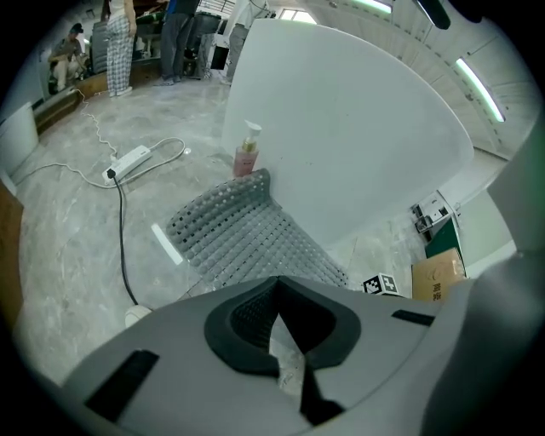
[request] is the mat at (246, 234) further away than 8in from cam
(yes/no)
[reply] yes
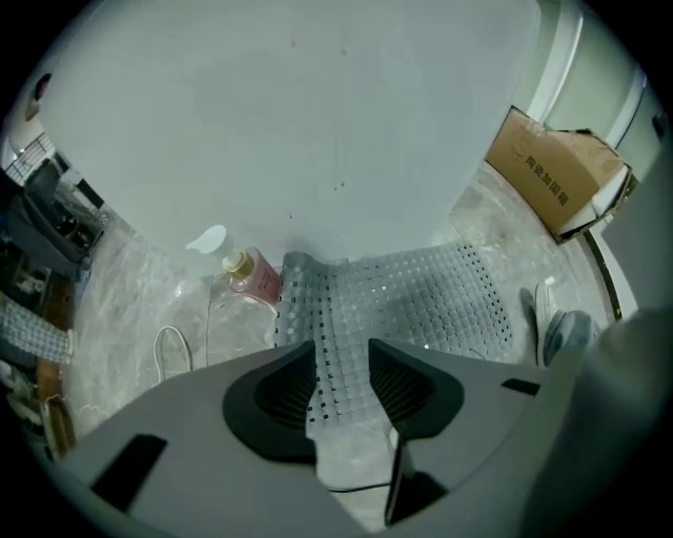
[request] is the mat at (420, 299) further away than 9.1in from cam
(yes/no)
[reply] yes
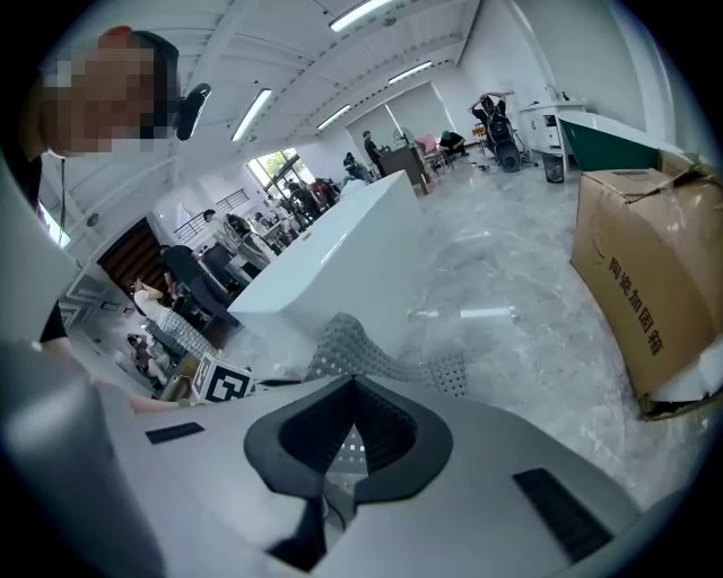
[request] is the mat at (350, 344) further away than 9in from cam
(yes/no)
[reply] yes
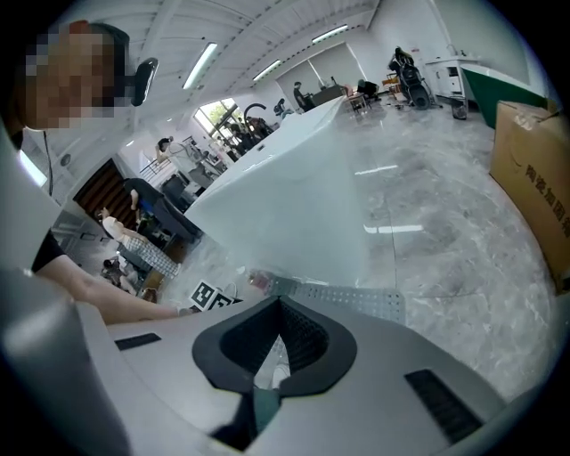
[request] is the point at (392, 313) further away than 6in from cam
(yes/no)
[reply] yes
